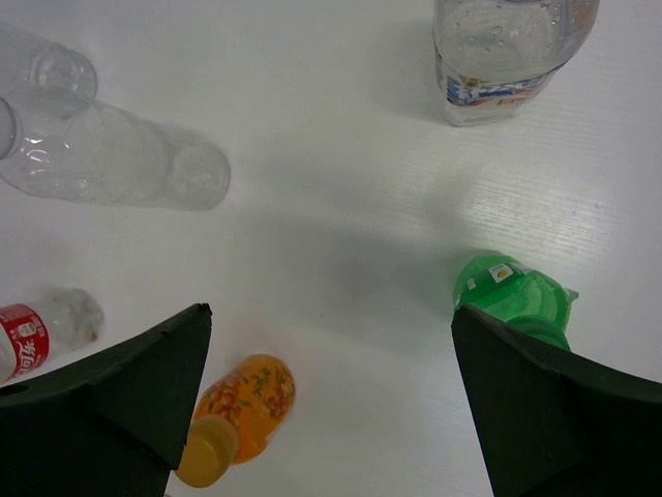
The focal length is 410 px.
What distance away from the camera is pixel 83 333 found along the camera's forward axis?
0.402 m

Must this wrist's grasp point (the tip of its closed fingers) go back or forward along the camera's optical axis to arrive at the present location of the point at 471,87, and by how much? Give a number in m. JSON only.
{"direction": "forward", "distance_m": 0.051}

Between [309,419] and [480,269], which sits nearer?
[480,269]

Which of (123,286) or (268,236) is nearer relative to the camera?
(268,236)

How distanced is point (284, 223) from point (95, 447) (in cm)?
28.5

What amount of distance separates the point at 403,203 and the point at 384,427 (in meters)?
0.195

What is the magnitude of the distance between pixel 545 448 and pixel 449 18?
0.160 meters

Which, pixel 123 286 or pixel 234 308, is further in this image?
pixel 123 286

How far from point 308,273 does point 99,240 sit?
0.724 ft

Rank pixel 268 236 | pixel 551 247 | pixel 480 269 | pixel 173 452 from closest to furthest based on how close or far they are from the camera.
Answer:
pixel 173 452 → pixel 480 269 → pixel 551 247 → pixel 268 236

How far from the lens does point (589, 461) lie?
7.0cm

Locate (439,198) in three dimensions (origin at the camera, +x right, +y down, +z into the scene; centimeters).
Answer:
(7.9, -4.4, 32.2)

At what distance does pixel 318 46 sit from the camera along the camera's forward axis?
1.083 ft

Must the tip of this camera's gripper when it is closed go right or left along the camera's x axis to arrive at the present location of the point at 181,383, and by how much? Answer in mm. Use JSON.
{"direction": "left", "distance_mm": 44}

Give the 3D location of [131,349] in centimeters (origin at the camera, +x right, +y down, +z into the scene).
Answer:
(-5.1, 2.4, 10.0)

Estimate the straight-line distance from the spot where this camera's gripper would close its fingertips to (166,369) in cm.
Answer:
6.0

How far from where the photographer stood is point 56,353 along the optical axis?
370mm

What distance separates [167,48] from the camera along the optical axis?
362 millimetres

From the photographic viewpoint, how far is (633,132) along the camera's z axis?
28.5cm

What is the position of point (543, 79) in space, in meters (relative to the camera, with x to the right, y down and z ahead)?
(0.095, -0.081, 0.187)

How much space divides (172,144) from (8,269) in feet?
0.967

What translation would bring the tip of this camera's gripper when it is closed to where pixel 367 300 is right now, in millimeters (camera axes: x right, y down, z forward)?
(27, 18, 197)

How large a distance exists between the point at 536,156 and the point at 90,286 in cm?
43.0

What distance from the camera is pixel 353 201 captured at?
13.33 inches

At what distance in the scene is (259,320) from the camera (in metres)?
0.372

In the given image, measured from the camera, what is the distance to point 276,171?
13.83 inches

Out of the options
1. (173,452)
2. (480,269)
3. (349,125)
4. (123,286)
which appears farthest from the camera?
(123,286)
